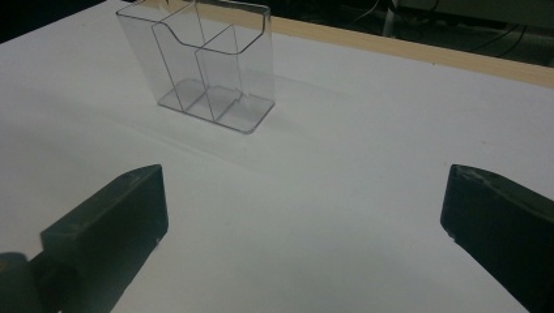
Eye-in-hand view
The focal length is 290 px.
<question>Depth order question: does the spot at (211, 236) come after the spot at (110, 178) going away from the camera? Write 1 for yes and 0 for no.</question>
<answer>0</answer>
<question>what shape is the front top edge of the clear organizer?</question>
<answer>dips down in the middle</answer>
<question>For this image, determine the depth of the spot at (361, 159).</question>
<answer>About 25.3 centimeters</answer>
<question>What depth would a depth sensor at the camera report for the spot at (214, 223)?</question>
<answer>About 21.7 centimeters</answer>
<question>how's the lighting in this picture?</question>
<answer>it's fairly dim, with the corners and background looking darker.</answer>
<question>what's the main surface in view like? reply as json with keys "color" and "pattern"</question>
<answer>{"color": "white", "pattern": "plain"}</answer>
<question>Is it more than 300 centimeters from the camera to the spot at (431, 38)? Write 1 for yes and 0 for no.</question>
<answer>0</answer>
